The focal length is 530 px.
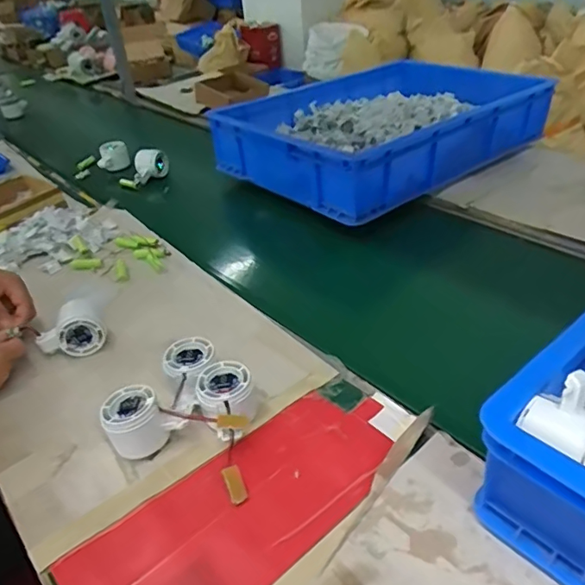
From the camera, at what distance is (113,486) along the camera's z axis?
1.650 feet

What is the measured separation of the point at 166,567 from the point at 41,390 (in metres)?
0.299

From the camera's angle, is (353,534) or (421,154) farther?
(421,154)

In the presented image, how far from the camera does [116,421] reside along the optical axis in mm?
508

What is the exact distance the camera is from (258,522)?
1.504 feet

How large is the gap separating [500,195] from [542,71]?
1789 mm

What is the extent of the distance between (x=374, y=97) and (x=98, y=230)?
0.702m

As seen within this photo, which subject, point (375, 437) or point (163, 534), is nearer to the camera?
point (163, 534)

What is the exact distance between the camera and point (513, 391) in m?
0.396

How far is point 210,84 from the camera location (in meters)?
1.366

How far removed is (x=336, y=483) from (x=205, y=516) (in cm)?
12.0

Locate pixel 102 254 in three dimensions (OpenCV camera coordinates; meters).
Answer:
(-0.312, -0.062, 0.866)

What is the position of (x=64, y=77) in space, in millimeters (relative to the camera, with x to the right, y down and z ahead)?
(-695, -656, 1608)

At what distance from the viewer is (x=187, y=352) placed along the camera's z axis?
579mm

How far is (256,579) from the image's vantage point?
419 millimetres

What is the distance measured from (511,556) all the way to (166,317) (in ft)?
1.636

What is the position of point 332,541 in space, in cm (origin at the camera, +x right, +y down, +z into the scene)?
(3.3, 20.7, 43.9)

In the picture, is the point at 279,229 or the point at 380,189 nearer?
the point at 380,189

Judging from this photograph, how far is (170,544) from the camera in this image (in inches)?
17.69

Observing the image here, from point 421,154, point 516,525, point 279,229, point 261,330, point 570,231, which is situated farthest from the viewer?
point 279,229

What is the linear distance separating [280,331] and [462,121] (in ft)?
1.669

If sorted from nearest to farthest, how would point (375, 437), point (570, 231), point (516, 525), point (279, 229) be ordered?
point (516, 525) < point (375, 437) < point (570, 231) < point (279, 229)

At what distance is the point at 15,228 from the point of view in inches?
35.67
